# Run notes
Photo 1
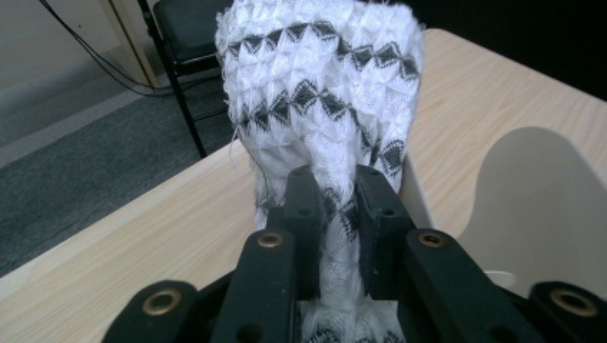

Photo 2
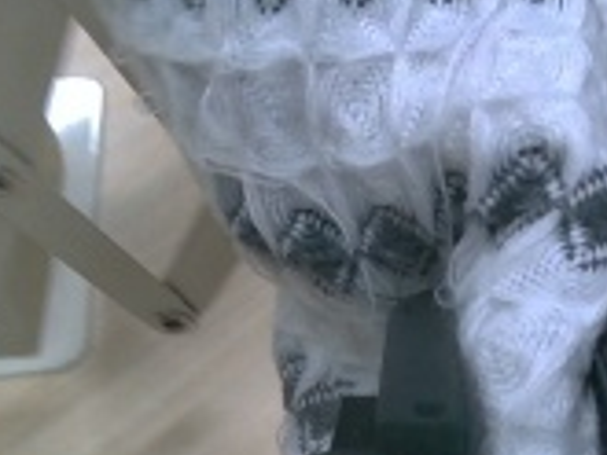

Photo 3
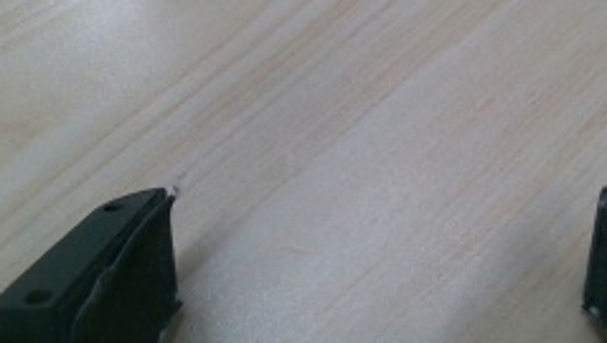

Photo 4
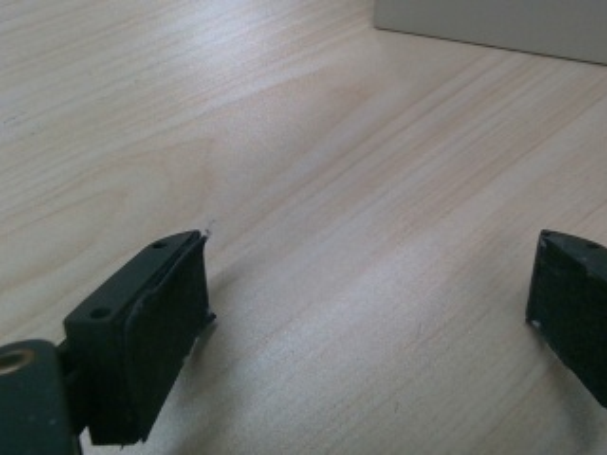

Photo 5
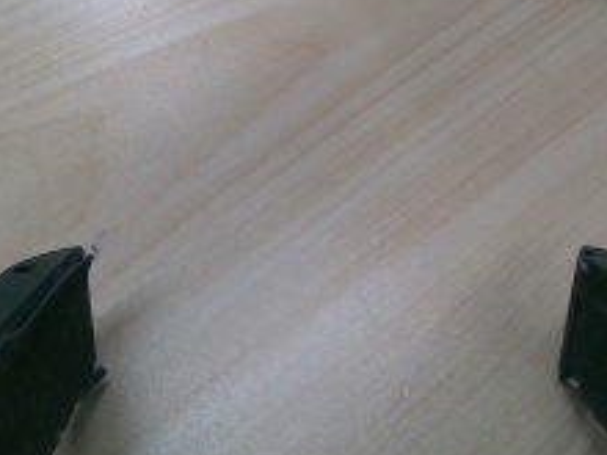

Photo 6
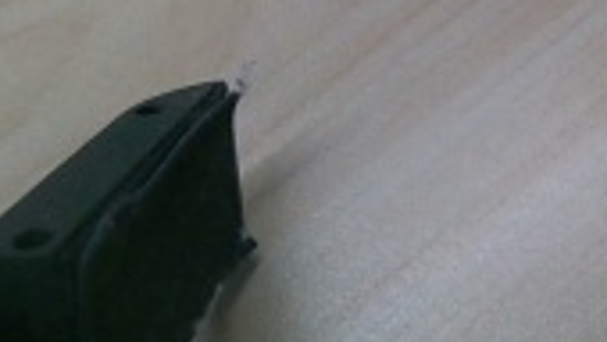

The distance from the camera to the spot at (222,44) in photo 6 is 5.0 in.
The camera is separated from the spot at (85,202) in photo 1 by 39.8 in.
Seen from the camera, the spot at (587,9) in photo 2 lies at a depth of 3.4 in.
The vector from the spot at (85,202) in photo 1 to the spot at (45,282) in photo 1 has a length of 36.0 in.
